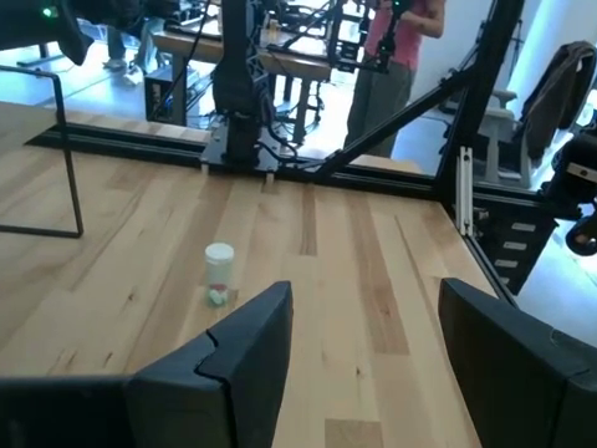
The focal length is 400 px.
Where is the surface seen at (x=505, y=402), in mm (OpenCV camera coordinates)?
(38, 33, 70)

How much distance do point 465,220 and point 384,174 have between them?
175mm

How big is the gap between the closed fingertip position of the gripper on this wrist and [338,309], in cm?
33.5

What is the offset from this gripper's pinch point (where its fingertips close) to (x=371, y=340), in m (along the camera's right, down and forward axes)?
(0.056, 0.097, 0.293)

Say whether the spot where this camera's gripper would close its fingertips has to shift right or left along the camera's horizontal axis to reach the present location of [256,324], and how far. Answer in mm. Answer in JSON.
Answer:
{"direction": "left", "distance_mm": 26}

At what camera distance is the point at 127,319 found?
0.384m

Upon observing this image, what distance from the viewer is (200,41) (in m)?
1.825

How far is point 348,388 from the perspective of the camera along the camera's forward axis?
34.7 cm

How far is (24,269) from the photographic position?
425 mm

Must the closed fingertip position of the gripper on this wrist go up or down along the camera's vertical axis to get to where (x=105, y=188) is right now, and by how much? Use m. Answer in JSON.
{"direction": "up", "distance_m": 0.070}

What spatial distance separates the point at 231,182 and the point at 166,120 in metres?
1.991

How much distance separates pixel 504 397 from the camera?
0.232 ft

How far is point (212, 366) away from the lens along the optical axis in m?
0.062

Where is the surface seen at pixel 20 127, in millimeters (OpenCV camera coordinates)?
(-239, -83, 364)

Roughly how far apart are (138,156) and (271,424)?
2.200 ft

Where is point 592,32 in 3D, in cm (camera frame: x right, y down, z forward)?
(252.1, -163.9, 325.1)

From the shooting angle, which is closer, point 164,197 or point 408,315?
point 408,315

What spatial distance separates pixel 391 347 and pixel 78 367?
0.906ft

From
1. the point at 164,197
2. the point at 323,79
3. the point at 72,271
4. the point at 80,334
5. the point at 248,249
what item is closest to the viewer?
the point at 80,334

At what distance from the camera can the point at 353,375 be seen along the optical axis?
1.185 ft

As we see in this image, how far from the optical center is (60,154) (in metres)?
0.652

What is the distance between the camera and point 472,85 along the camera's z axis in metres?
0.620

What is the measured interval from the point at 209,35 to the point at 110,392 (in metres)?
2.114

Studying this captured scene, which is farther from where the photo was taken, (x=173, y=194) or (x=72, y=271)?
(x=173, y=194)

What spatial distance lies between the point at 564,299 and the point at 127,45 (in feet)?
12.872

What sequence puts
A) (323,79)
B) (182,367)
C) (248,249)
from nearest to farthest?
(182,367)
(248,249)
(323,79)

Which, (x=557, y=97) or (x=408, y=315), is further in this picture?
(x=557, y=97)
